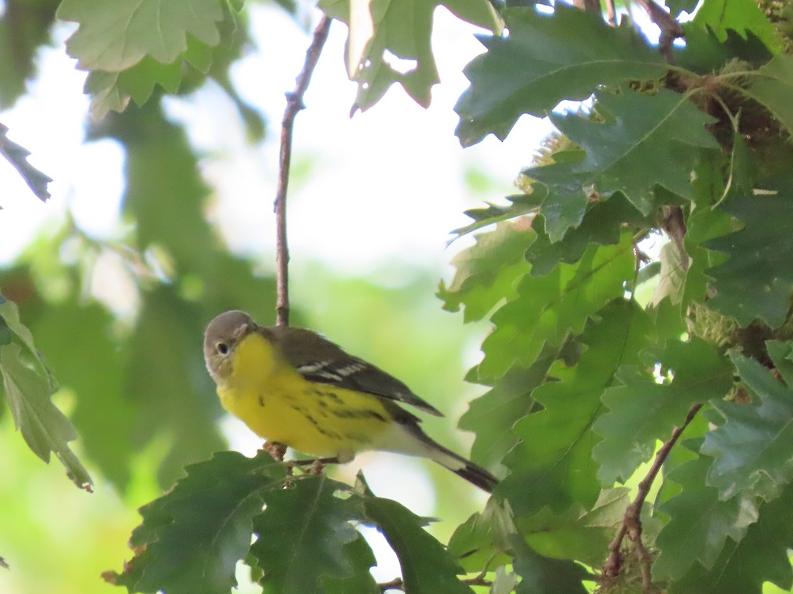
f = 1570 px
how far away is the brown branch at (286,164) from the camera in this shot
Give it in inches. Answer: 21.5 inches.
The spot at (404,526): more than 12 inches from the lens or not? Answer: Yes.
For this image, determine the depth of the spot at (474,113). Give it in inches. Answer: 16.1 inches.
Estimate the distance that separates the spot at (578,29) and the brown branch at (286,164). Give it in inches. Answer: 6.2 inches.
